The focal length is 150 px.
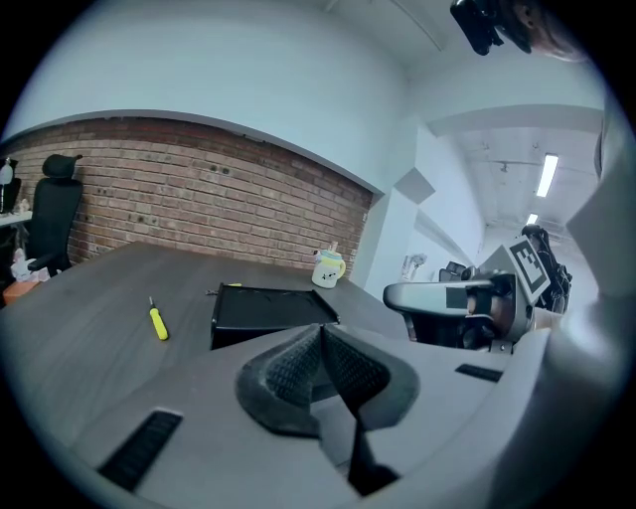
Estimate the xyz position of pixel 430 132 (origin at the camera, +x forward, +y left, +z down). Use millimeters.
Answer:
(870, -940, -1003)

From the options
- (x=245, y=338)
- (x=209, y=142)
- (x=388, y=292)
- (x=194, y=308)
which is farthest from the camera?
(x=209, y=142)

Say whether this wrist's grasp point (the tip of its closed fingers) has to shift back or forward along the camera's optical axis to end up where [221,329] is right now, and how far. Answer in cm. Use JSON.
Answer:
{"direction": "forward", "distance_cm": 8.1}

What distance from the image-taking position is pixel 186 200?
0.632 meters

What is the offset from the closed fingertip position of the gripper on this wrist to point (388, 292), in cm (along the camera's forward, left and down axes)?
(2.8, -6.1, -1.4)

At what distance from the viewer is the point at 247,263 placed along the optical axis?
0.692 m

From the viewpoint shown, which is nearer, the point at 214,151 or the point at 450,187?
the point at 214,151

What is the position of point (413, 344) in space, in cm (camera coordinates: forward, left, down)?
(6.6, -5.2, 5.0)

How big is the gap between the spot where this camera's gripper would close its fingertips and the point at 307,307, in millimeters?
237

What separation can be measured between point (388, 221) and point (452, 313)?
1.055 metres

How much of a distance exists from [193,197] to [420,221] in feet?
6.734

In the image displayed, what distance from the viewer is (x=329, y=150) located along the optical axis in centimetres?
78.5

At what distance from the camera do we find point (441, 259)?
6.856 ft

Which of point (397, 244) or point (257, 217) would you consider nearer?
point (257, 217)

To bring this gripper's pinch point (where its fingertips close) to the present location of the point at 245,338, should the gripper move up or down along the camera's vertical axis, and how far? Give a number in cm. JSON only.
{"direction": "down", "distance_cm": 8.7}

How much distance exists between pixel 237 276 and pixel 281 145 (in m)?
0.728

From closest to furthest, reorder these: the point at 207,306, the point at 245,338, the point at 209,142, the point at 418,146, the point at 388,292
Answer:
the point at 388,292, the point at 245,338, the point at 207,306, the point at 209,142, the point at 418,146

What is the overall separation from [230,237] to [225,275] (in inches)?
14.90

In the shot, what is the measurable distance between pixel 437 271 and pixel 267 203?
2.705 meters

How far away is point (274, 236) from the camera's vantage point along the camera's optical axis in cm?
90.4

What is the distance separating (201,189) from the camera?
0.655 meters

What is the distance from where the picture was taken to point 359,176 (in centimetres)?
91.4

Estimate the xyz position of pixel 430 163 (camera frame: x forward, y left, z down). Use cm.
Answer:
(91.3, -88.7, -70.4)

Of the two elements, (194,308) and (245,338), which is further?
(194,308)

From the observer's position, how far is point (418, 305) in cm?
11.9

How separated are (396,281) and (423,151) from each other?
1095 mm

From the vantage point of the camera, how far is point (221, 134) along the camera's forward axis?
0.615 m
